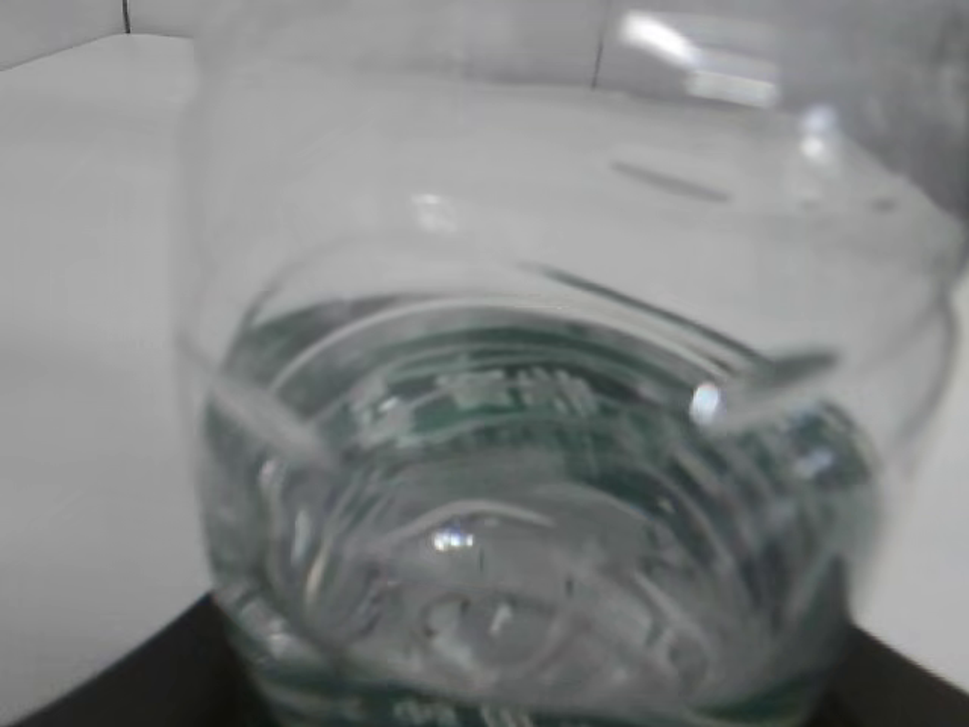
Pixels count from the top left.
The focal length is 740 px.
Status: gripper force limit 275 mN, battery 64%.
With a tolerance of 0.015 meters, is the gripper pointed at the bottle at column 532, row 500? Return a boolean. false
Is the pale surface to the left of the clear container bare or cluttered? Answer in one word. Bare
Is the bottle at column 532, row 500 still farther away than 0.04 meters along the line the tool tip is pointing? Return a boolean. true
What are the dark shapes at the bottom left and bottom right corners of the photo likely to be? The gripper's fingers
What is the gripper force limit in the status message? 275 mN
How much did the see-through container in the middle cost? The photo can't tell us what the container cost.
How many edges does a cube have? A cube has 12 edges.
